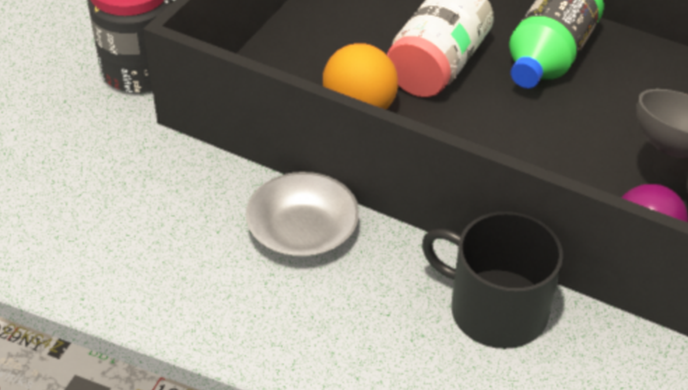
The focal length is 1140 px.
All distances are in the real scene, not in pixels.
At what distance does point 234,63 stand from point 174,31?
7.3 cm

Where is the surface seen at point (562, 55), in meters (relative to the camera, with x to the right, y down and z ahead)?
(0.225, -0.144, 1.159)

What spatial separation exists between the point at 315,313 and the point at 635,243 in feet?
0.92

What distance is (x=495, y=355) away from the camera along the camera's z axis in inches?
37.82

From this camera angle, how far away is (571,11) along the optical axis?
3.864 ft

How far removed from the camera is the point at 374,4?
128.8 centimetres

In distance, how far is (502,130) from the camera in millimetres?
1148

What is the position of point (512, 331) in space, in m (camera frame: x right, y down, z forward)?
(0.141, 0.115, 0.948)

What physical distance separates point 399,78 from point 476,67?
0.10 m

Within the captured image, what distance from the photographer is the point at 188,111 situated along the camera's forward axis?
111.4cm

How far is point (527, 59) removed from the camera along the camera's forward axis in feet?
3.77

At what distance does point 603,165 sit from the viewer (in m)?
1.11

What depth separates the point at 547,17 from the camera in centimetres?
116.5
